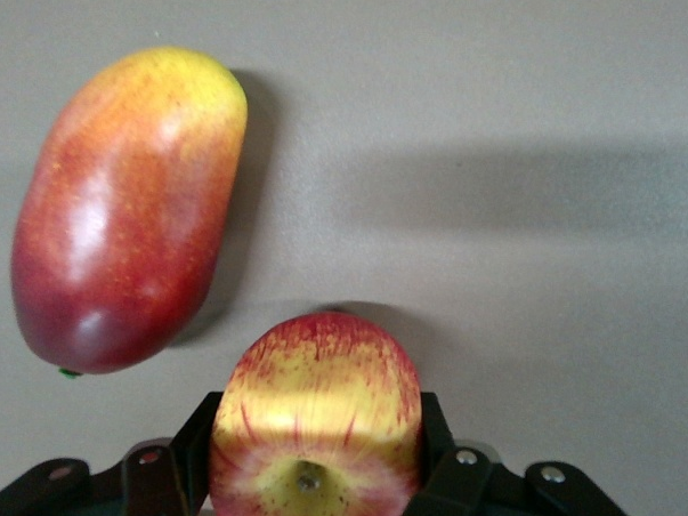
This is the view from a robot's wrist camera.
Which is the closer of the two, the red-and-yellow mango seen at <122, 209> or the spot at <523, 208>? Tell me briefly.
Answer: The closer one is the red-and-yellow mango seen at <122, 209>.
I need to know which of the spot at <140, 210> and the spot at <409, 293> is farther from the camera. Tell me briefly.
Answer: I think the spot at <409, 293>.
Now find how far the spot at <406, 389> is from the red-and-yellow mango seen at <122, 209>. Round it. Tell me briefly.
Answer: I get 10 cm.
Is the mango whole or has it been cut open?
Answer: It's whole
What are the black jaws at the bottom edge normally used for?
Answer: Gripping and holding objects
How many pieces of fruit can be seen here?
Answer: Two
